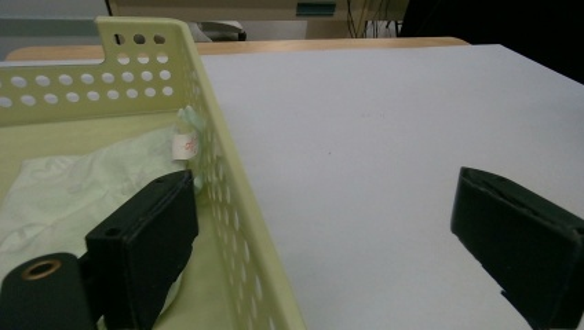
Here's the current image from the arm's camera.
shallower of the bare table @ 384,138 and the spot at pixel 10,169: spot at pixel 10,169
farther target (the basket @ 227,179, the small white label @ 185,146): small white label
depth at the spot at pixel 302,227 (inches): 8.2
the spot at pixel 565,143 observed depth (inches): 13.2
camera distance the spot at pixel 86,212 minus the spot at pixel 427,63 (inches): -11.9
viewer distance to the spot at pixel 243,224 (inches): 4.6
